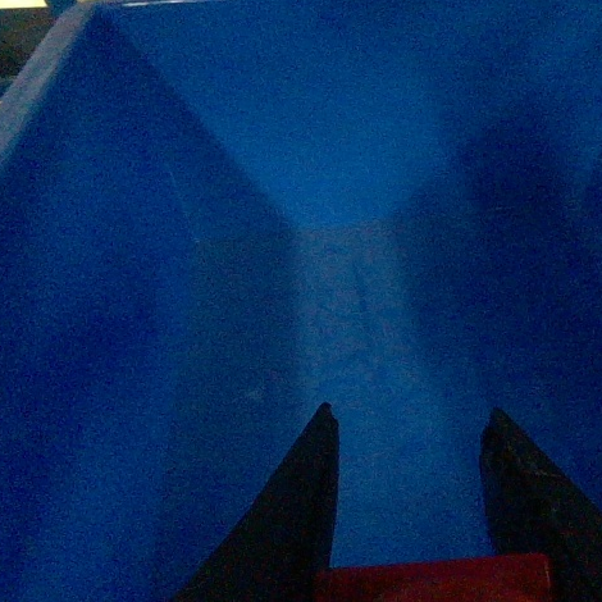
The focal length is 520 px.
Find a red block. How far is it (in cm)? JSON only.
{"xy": [436, 579], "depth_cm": 6.5}
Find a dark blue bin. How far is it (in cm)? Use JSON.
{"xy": [365, 179], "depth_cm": 38.0}
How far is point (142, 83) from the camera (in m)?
0.303
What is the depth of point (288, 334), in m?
0.337
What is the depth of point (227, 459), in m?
0.281
